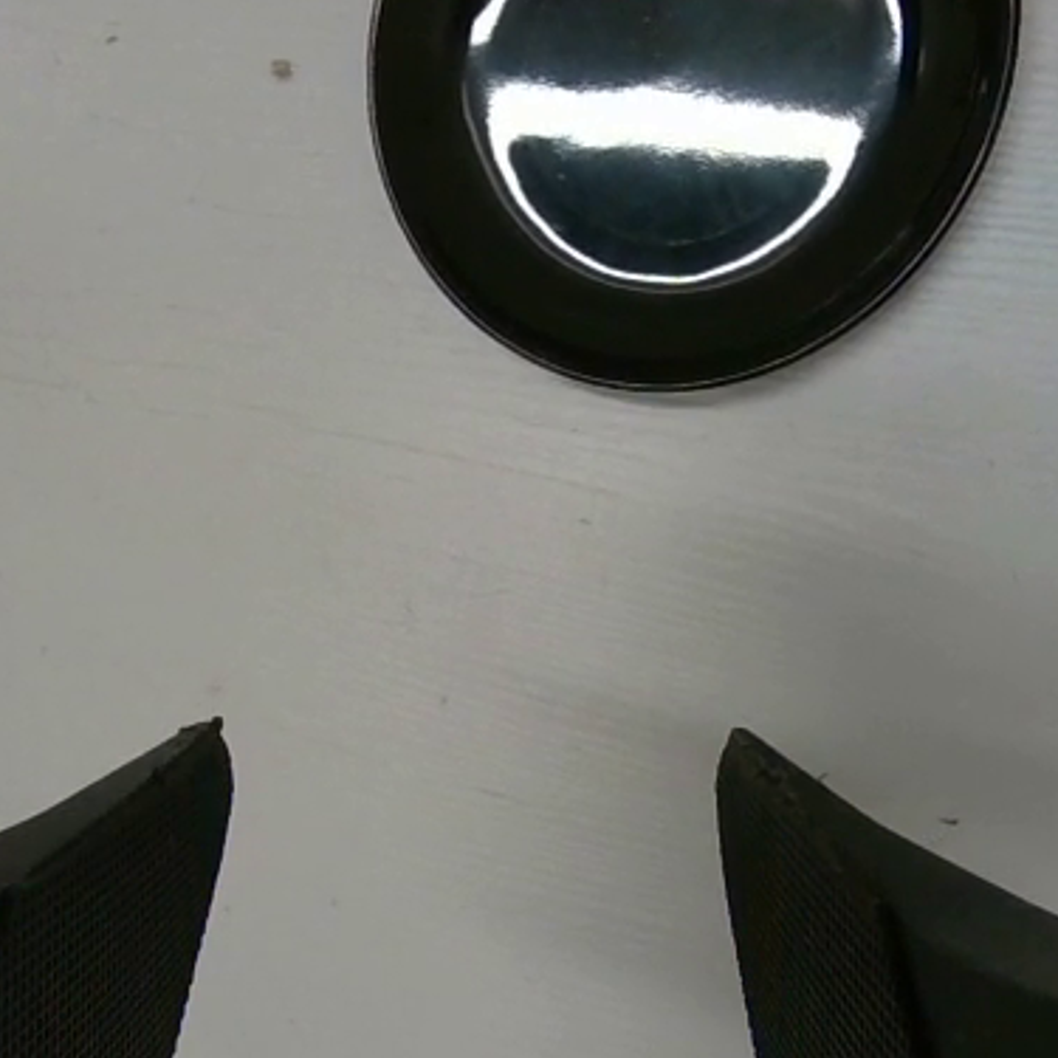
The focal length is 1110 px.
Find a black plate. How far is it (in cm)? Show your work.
Position in the image: (670, 153)
Edges: (382, 162), (983, 162)
Size in pixels = 983 - 382 = 601 px
Physical size ≈ 14.3 cm
Depth = focal length * physical size / size in pixels = 1110 * 14.3 / 601 = 26.4 cm
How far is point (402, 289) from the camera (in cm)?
30.3
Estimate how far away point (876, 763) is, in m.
0.291
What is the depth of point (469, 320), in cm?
29.9
